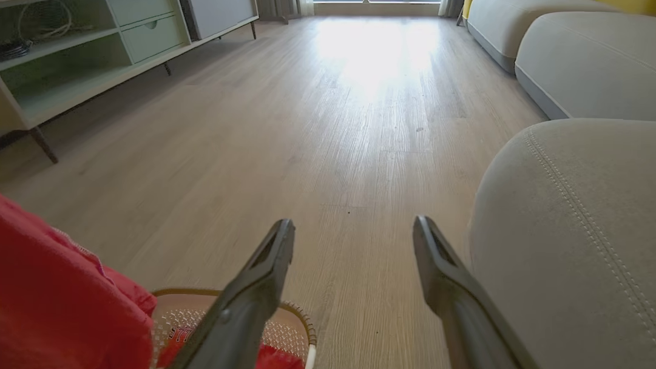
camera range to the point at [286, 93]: 150 centimeters
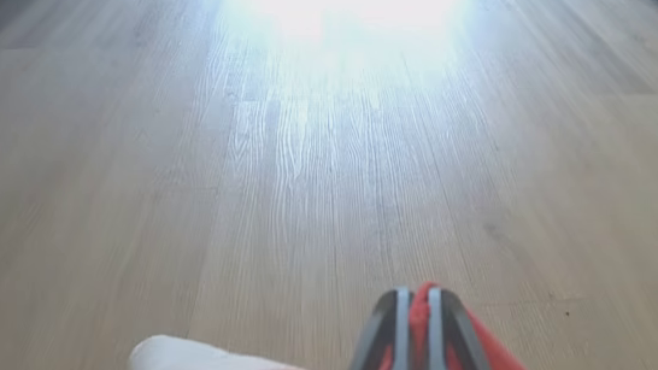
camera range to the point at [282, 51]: 147 centimeters
